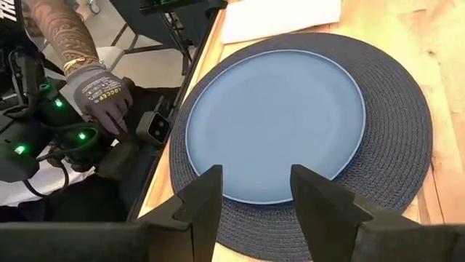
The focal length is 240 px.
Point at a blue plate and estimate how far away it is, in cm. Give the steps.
Location: (277, 116)
Opposite edges: (192, 167), (356, 85)
Size in the image = √((356 - 192)² + (167 - 85)²) = 183 px
Physical size ≈ 26.4 cm
Depth = focal length × physical size / size in the image = 240 × 26.4 / 183 = 34.6 cm
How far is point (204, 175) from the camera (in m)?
0.091
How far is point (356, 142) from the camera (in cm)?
28.7
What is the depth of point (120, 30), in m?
2.694
